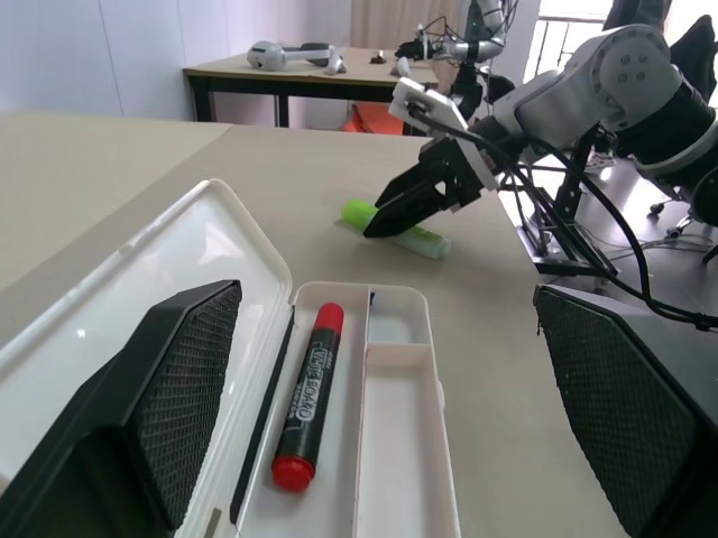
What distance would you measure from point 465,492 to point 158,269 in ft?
0.53

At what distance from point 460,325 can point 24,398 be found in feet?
0.76

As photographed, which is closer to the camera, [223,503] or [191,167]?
[223,503]

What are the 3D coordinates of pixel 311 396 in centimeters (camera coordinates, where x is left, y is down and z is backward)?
(2.1, 5.7, -20.0)

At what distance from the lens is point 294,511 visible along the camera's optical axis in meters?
0.17

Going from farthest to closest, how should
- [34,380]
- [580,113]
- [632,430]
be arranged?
[580,113] → [34,380] → [632,430]

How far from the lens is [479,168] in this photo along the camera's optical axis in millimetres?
342

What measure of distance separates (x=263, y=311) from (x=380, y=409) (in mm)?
83

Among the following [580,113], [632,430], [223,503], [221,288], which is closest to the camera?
[632,430]

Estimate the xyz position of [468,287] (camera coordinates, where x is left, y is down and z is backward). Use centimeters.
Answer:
(-8.2, 1.2, -32.8)

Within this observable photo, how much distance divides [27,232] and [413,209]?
12.97 inches

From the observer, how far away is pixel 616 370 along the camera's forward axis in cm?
7.1

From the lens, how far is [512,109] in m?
0.34

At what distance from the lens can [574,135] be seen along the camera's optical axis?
0.33m

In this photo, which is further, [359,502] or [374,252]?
[374,252]

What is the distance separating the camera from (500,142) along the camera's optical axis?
1.126 ft

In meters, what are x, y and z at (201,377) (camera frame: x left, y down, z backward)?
(0.027, 0.019, -0.078)

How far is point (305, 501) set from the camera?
177 millimetres

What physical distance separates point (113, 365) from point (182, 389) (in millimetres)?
11

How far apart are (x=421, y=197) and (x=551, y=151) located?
0.346 ft

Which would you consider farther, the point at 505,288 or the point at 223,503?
the point at 505,288

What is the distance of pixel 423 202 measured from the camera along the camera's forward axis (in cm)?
36.2

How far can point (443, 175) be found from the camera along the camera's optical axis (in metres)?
0.35
